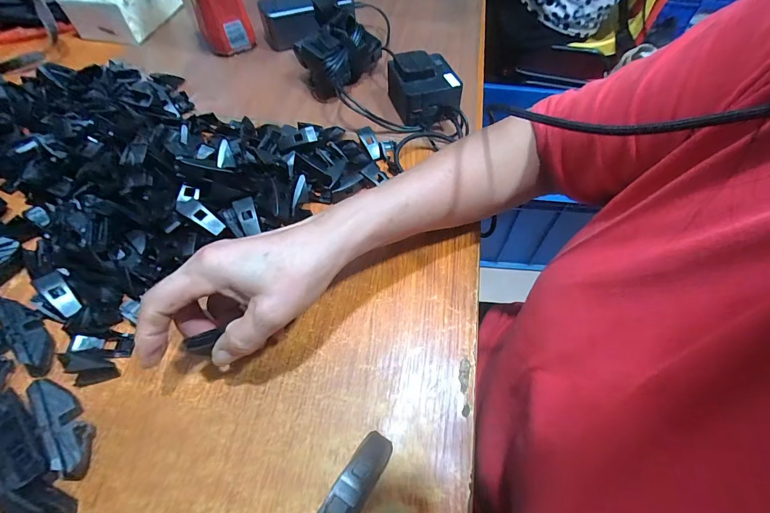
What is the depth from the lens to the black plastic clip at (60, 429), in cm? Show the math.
Edges: (46, 378), (81, 479)
Physical size across the view ≈ 7.3 cm
Size in pixels = sqrt((81 - 46)^2 + (479 - 378)^2) = 107 px
Focal length ≈ 370 px
Depth = focal length * physical size / size in pixels = 370 * 7.3 / 107 = 25.2 cm
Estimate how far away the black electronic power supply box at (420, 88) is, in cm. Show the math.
Edges: (423, 50), (423, 126)
Physical size across the view ≈ 9.2 cm
Size in pixels = 126 - 50 = 76 px
Depth = focal length * physical size / size in pixels = 370 * 9.2 / 76 = 44.8 cm
